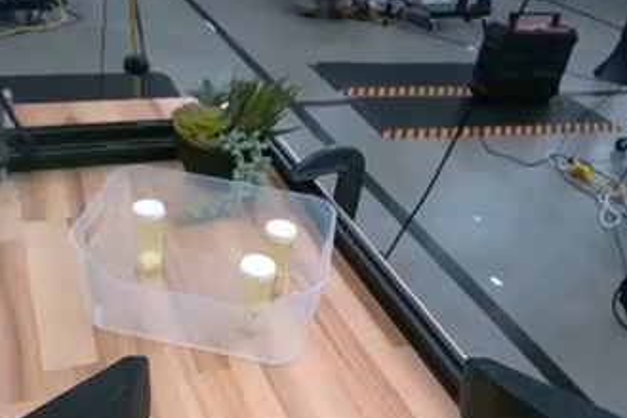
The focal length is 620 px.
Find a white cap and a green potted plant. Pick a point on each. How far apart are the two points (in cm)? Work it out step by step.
White cap: at (256, 264), depth ~ 48.2 cm
Green potted plant: at (223, 125), depth ~ 66.0 cm
Gap across the image ~ 15.5 cm
Depth gap = 66.0 - 48.2 = 17.8 cm
Total distance = sqrt(gap across the image**2 + depth gap**2) = sqrt(15.5**2 + 17.8**2) = 23.6 cm
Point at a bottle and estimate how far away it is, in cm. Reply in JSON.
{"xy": [147, 207], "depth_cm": 53.5}
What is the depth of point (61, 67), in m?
3.04
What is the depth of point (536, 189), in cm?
260.9
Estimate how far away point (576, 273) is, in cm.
212.6
